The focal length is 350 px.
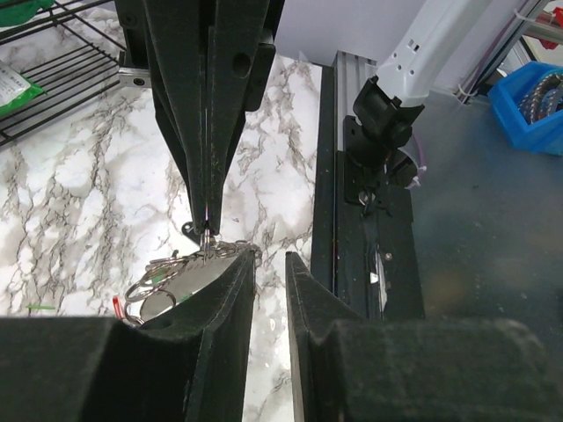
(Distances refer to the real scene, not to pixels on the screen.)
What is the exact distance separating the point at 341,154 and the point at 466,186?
9.38 inches

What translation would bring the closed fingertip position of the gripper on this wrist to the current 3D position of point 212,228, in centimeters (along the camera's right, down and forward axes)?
(-2.9, -1.2, 2.2)

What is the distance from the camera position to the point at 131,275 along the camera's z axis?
40.2 centimetres

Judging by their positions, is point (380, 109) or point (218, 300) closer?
point (218, 300)

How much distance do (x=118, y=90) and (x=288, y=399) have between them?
0.52 meters

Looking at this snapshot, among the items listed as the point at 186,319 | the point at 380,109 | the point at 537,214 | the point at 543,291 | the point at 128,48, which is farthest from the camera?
the point at 537,214

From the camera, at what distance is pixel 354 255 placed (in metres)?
0.49

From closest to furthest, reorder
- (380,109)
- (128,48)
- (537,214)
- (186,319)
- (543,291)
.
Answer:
(186,319) → (128,48) → (380,109) → (543,291) → (537,214)

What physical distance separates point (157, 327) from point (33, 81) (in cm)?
62.3

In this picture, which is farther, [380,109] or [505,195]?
[505,195]

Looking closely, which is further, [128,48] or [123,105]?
[123,105]

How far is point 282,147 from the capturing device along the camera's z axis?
1.872ft

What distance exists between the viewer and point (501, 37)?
65.8cm

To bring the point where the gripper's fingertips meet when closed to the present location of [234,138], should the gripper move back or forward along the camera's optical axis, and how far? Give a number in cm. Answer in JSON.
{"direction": "forward", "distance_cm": 4.5}

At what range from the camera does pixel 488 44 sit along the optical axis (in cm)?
68.5

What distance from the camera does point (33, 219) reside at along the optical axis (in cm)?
41.1

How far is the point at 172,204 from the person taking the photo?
0.47 meters

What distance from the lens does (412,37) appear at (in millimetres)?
410

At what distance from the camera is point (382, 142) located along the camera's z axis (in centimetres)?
50.7

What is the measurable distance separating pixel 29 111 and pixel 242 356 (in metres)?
0.56

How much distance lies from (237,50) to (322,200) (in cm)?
40.6

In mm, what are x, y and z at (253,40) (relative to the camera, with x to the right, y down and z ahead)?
(-12, -70, 138)

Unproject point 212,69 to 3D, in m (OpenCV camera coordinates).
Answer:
(-0.029, -0.060, 0.141)

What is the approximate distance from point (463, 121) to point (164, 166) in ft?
2.01

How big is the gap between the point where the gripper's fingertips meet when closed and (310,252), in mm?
329

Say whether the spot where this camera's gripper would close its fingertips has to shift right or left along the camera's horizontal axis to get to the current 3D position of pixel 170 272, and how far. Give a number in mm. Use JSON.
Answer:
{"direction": "left", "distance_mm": 51}

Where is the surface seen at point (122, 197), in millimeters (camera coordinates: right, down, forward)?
(-214, -24, 454)
